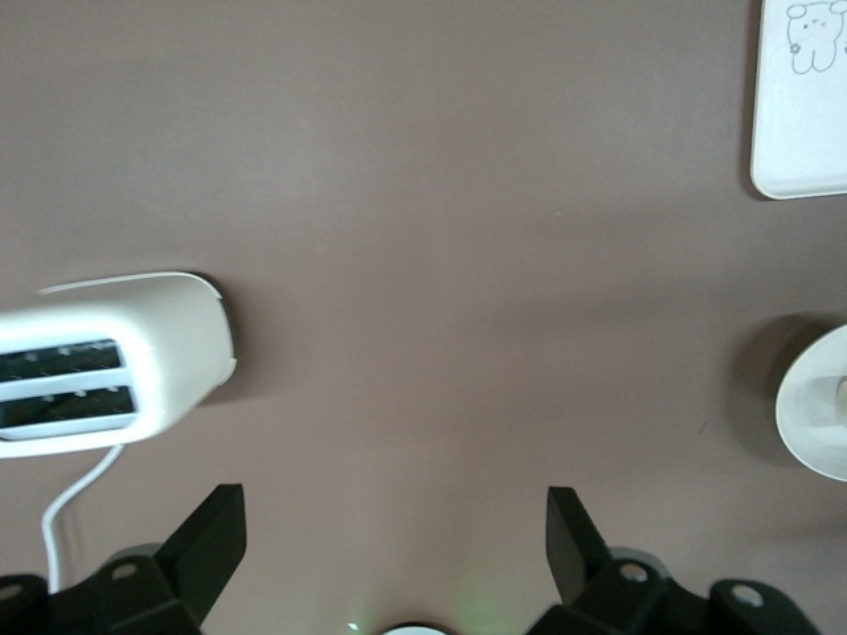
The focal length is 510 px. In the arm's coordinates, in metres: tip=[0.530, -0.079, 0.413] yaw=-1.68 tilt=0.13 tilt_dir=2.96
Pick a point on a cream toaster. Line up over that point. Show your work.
Cream toaster: pixel (107, 364)
Where the gripper would land: (421, 299)
Offset right in the image ≈ -0.276 m
Offset up in the image ≈ -0.030 m
Image right, in the arm's axes = (cos(yaw), sin(yaw)) = (cos(-1.68), sin(-1.68)) = (-0.109, -0.994)
Image up, in the arm's axes = (-sin(yaw), cos(yaw)) = (0.994, -0.109)
Move = offset right × image right + offset up × image up = -0.276 × (-0.109, -0.994) + (-0.030) × (0.994, -0.109) = (0.000, 0.278) m
New position = tip + move = (0.530, -0.079) + (0.000, 0.278) = (0.530, 0.199) m
Distance to move = √(0.000² + 0.278²) = 0.278 m
Lined up to begin with (within 0.02 m)? 0.278 ≥ 0.02, so no
